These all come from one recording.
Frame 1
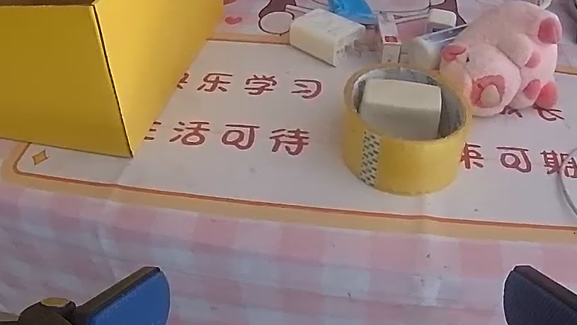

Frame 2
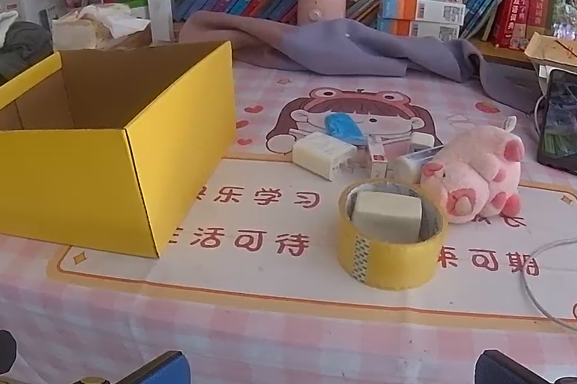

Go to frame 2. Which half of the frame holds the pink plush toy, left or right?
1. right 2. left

1

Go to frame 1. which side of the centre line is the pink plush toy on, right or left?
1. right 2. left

1

